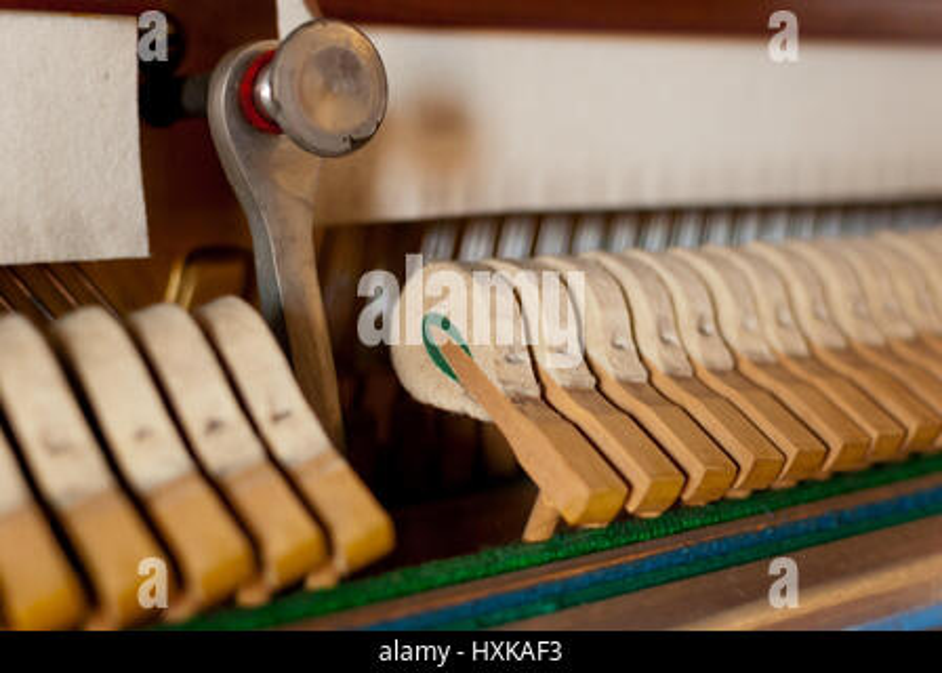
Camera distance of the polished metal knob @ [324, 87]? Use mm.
around 300 mm
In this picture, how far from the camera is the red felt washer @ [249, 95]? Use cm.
around 31.3 cm
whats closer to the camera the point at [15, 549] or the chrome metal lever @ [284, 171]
the point at [15, 549]
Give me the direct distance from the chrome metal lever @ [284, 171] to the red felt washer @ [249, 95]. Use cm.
around 1.9 cm
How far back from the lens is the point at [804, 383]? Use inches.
around 13.8 in
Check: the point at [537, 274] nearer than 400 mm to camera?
yes
